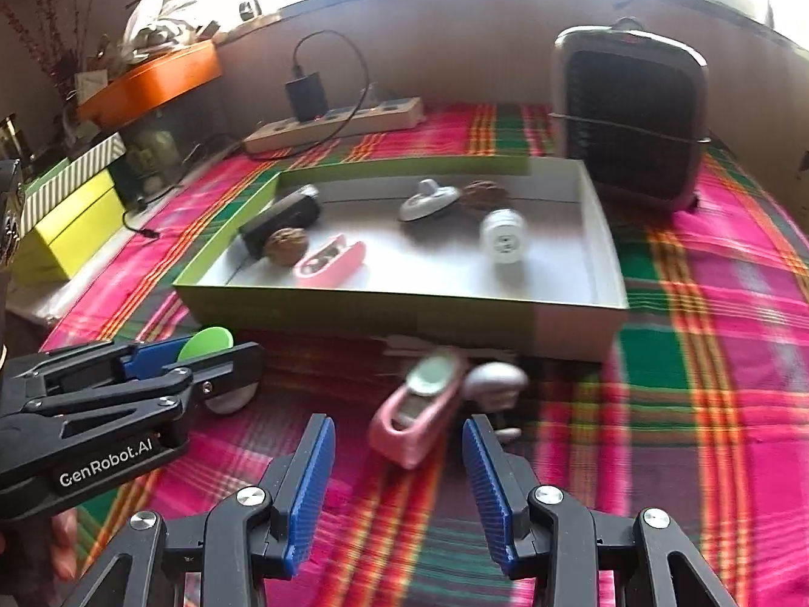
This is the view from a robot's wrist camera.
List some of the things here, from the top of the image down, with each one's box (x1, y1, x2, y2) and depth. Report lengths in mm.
1. gray electric heater: [551, 20, 708, 211], 177 mm
2. black power adapter: [285, 64, 329, 122], 428 mm
3. white power strip: [244, 97, 425, 154], 405 mm
4. green shallow box: [174, 156, 627, 362], 210 mm

